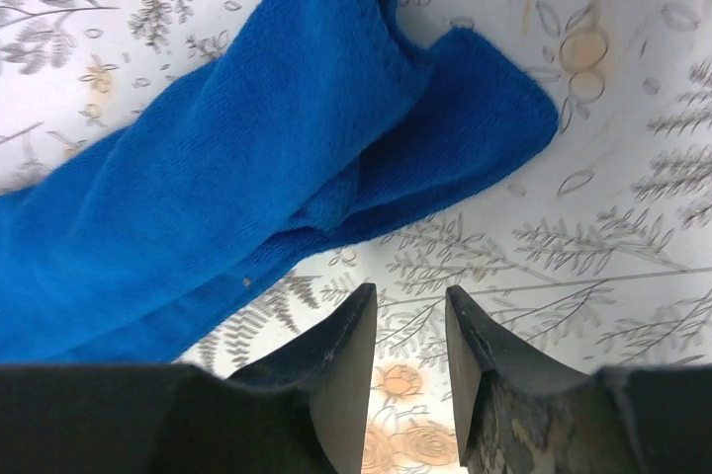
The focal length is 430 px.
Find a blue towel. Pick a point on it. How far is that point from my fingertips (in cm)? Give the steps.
Where the fingertips would meet: at (409, 292), depth ≈ 14.9 cm
Blue towel: at (328, 135), depth ≈ 12.2 cm
Forward = object depth - fingertip depth = 12.2 - 14.9 = -2.7 cm
Right of the fingertips ≈ -2.3 cm
Down from the fingertips ≈ -4.8 cm
Distance = √(forward² + right² + down²) = √((-2.7)² + (-2.3)² + (-4.8)²) = 6.0 cm
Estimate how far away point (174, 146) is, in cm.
14.4
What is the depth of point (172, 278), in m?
0.172
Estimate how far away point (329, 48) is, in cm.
11.6
